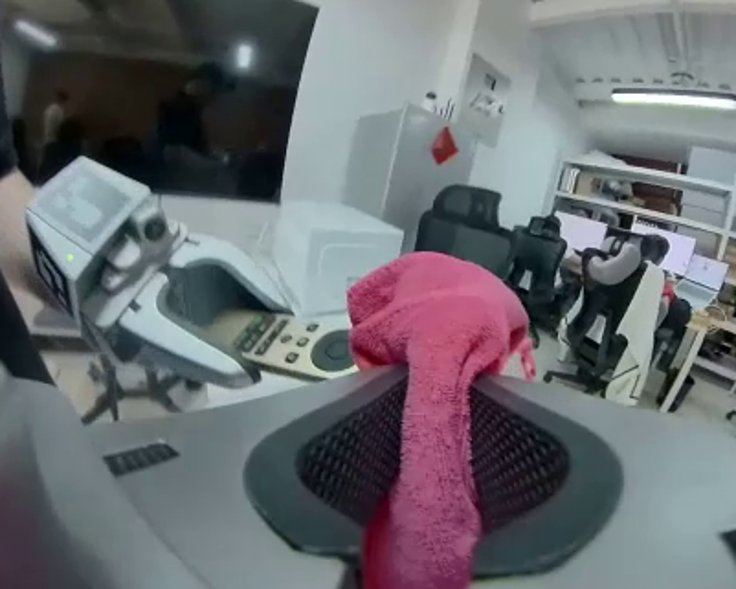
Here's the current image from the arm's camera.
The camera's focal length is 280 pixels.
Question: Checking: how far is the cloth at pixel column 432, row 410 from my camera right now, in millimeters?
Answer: 97 millimeters.

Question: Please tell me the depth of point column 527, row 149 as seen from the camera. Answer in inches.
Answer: 80.6 inches.

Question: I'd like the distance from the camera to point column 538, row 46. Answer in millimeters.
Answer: 1440 millimeters.

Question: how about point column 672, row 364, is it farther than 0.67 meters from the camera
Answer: Yes.

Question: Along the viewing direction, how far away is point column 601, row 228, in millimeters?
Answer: 1934 millimeters.

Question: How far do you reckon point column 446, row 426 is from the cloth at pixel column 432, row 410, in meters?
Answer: 0.008 meters.

